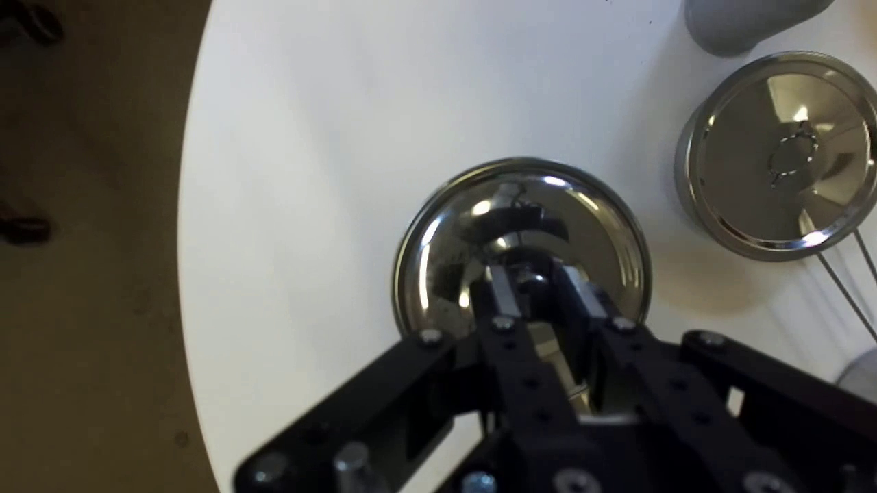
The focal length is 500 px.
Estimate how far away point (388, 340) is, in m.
0.285
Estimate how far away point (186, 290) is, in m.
0.287
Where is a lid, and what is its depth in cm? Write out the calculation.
Pixel: (777, 158)
Edges: (779, 53), (779, 260)
Apparent size = 260 − 53 = 207 px
True size ≈ 9.8 cm
Distance from the camera = focal length × true size / apparent size = 500 × 9.8 / 207 = 23.7 cm
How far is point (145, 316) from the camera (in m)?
1.149
